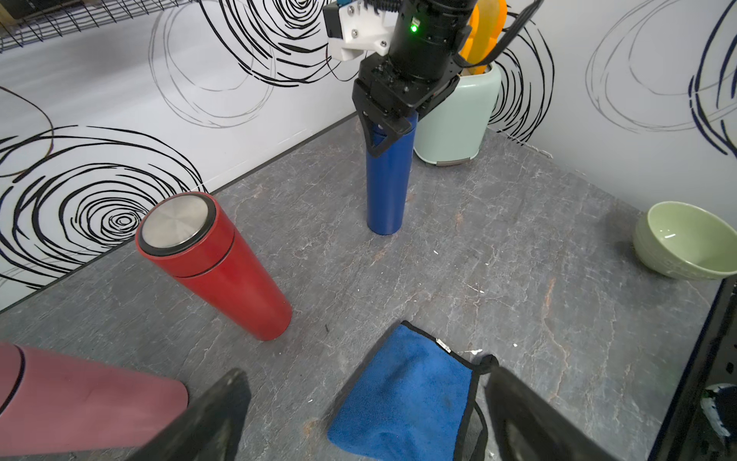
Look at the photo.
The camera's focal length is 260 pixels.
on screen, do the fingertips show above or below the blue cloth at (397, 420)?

Above.

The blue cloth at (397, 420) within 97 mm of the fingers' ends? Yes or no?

No.

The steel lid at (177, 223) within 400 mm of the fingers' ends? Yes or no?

Yes.

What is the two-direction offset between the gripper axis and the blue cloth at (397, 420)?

Right 33 mm and down 195 mm.

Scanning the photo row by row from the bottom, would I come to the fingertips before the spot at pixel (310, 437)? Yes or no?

No.

